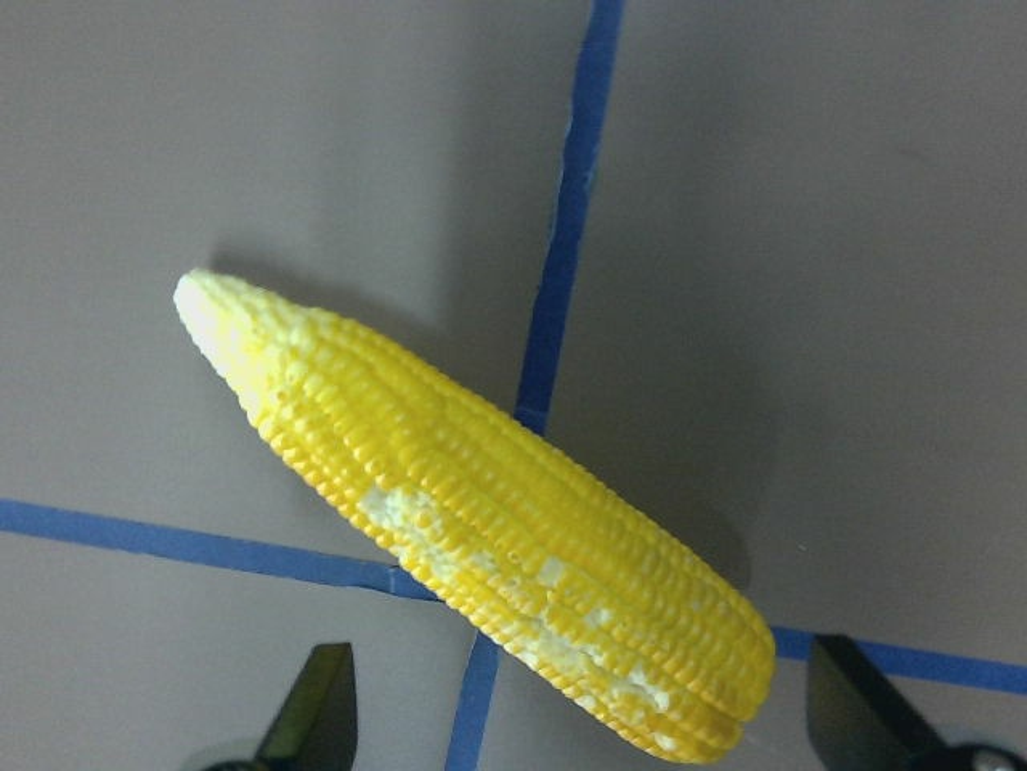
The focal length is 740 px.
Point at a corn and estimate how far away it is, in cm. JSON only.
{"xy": [562, 571], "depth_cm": 18.1}
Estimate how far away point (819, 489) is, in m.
0.233
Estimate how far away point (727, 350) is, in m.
0.224
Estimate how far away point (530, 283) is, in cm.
21.8
